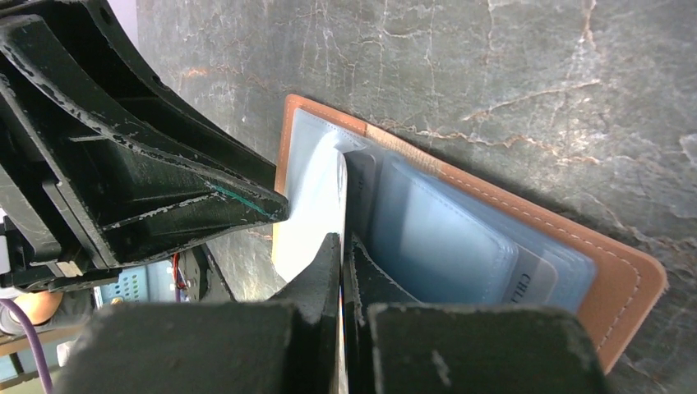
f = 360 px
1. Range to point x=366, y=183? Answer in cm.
14.5
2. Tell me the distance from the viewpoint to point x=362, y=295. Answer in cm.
8.2
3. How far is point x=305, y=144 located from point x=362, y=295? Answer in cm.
10.2
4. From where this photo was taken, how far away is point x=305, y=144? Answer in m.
0.169
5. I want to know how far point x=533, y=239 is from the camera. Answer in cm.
9.3
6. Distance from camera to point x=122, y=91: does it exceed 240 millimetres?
No.
